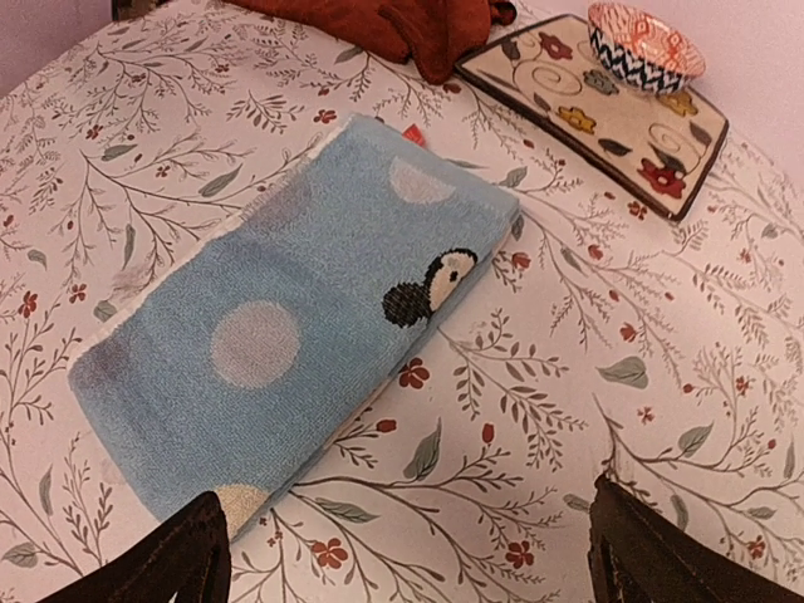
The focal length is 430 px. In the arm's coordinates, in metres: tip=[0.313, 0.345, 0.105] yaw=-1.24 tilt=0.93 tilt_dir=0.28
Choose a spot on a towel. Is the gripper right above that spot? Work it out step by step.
Towel: pixel (219, 383)
Going straight down, the gripper lands at: (394, 512)
Error right in the image ~ -0.082 m
Error up in the image ~ 0.055 m
Image right, in the arm's axes = (cos(yaw), sin(yaw)) = (cos(-1.24), sin(-1.24)) = (0.325, -0.946)
Image up, in the arm's axes = (-sin(yaw), cos(yaw)) = (0.946, 0.325)
Move = error right * image right + error up * image up = -0.082 * (0.325, -0.946) + 0.055 * (0.946, 0.325) = (0.025, 0.095) m
Target = tip + move = (0.313, 0.345) + (0.025, 0.095) = (0.338, 0.440) m
Length of the move = sqrt(0.025**2 + 0.095**2) = 0.098 m
Lined up (within 0.02 m)? 0.098 >= 0.02, so no
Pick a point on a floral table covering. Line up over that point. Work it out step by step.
Floral table covering: pixel (626, 344)
Going straight down, the gripper lands at: (394, 512)
Error right in the image ~ 0.134 m
Error up in the image ~ 0.081 m
Image right, in the arm's axes = (cos(yaw), sin(yaw)) = (cos(-1.24), sin(-1.24)) = (0.325, -0.946)
Image up, in the arm's axes = (-sin(yaw), cos(yaw)) = (0.946, 0.325)
Move = error right * image right + error up * image up = 0.134 * (0.325, -0.946) + 0.081 * (0.946, 0.325) = (0.120, -0.100) m
Target = tip + move = (0.313, 0.345) + (0.120, -0.100) = (0.433, 0.245) m
Length of the move = sqrt(0.120**2 + (-0.100)**2) = 0.156 m
Lined up to begin with (within 0.02 m)? 0.156 >= 0.02, so no
